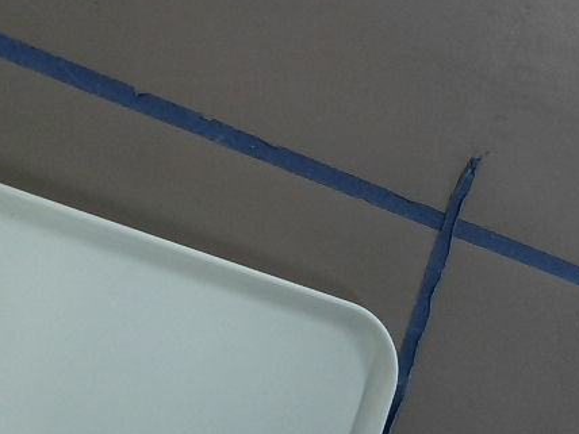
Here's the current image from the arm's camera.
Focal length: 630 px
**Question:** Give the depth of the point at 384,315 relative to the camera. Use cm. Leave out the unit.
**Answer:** 31.4

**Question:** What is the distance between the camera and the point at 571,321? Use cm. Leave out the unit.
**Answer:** 33.8

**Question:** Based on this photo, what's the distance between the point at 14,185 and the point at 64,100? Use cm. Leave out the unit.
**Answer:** 4.2

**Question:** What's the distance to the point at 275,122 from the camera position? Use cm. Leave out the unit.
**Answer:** 30.3

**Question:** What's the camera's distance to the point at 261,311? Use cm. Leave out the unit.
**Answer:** 29.7

